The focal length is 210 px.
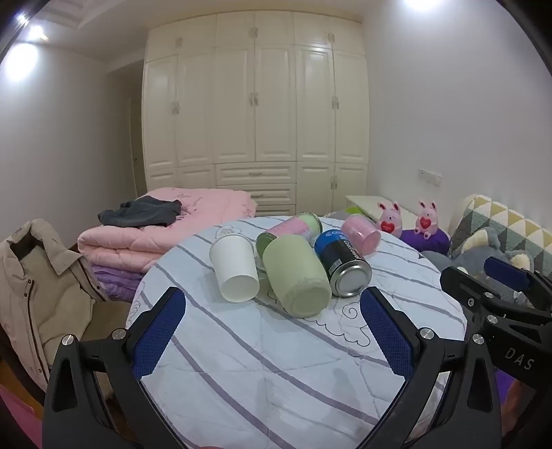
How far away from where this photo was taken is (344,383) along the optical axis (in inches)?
6.13

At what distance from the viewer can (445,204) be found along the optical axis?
1.00 meters

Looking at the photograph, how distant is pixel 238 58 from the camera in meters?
1.56

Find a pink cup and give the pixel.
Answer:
(360, 233)

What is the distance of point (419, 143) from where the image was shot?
118.9 centimetres

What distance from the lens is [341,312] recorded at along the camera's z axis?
10.01 inches

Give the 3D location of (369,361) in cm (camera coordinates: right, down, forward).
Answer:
(10.5, 14.4, 17.7)

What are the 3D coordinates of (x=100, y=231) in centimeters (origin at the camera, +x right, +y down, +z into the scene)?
(-87.1, 2.4, 83.1)

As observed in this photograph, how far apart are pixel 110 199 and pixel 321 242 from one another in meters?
3.30

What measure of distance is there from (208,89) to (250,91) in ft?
1.36

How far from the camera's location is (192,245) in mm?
433

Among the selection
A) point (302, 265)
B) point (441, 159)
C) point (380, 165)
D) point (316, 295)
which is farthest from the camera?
point (380, 165)

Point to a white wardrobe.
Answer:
(255, 114)

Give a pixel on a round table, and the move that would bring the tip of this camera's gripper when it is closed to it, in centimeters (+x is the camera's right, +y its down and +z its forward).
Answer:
(276, 373), offset (0.5, 11.0, 4.4)

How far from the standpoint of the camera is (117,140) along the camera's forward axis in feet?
8.15

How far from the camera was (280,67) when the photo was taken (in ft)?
5.34

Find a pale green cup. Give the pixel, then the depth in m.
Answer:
[296,277], 0.242 m

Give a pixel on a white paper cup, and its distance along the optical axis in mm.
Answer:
[235, 269], 268 mm

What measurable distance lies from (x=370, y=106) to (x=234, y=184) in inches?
64.57

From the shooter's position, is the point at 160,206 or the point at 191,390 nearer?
the point at 191,390

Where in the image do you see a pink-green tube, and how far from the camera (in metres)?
[295, 226], 0.379 metres

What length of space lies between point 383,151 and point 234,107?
4.822ft
